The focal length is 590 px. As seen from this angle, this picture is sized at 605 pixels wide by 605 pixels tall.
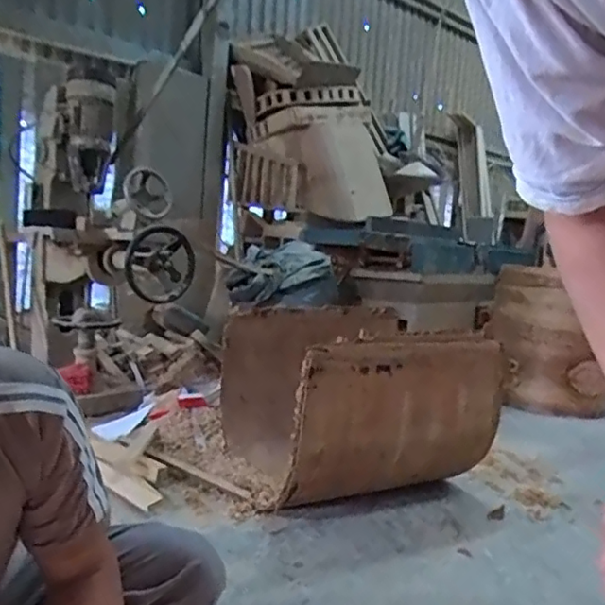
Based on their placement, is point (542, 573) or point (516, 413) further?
point (516, 413)

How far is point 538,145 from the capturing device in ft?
1.123

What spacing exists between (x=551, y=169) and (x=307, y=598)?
3.585 feet

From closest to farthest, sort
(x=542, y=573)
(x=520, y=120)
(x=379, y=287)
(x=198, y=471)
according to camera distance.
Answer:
(x=520, y=120) < (x=542, y=573) < (x=198, y=471) < (x=379, y=287)

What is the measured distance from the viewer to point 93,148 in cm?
231.7

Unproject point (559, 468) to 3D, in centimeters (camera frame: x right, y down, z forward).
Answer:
(90.1, 58.3, 207.0)

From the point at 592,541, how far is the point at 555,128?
1.462 metres

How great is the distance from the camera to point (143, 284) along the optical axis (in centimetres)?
275.2

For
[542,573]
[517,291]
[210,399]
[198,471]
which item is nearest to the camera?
[542,573]

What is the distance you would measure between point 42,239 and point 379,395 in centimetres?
133.0

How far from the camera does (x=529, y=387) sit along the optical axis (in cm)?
276.5

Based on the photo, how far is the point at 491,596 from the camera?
49.17 inches

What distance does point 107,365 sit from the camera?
8.789 ft

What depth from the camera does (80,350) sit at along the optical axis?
2.238 meters

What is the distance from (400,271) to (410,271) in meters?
0.051

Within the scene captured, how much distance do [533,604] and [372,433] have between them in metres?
0.502

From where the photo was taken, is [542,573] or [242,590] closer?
[242,590]

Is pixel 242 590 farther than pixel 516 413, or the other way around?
pixel 516 413

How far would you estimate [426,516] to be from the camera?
5.308 feet

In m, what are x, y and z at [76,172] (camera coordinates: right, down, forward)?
(-0.899, -0.516, 2.341)

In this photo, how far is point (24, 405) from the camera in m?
0.547

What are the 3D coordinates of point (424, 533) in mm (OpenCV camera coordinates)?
(313, 590, 1506)

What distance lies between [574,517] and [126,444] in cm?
133.0
